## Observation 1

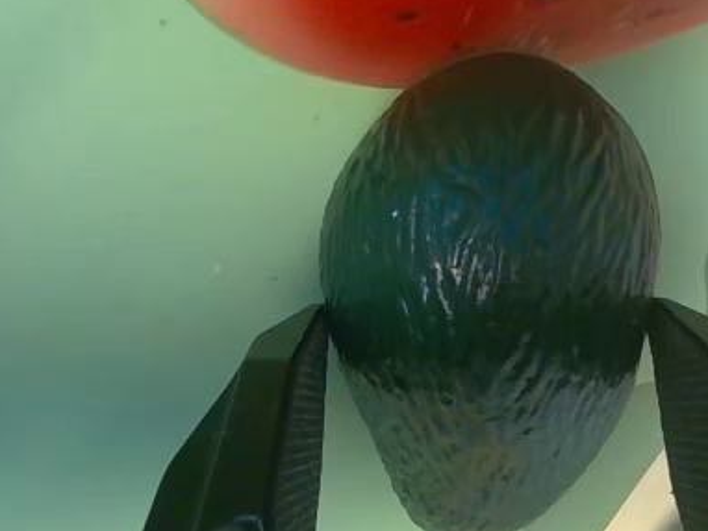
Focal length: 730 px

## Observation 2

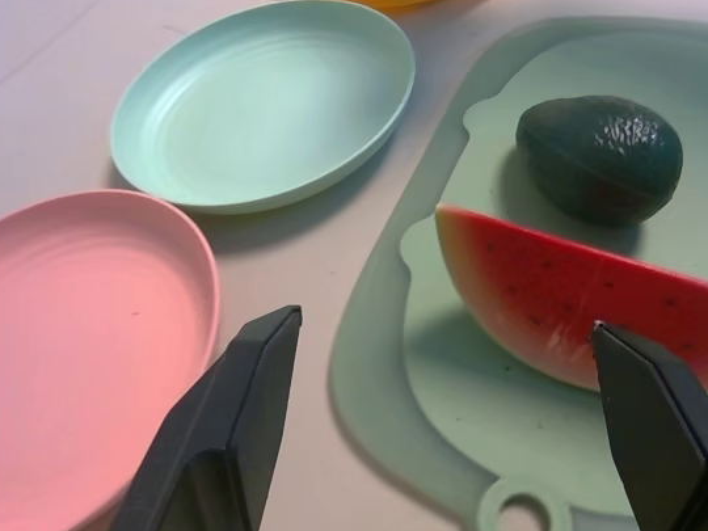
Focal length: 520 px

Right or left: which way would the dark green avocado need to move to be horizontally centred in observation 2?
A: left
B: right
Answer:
A
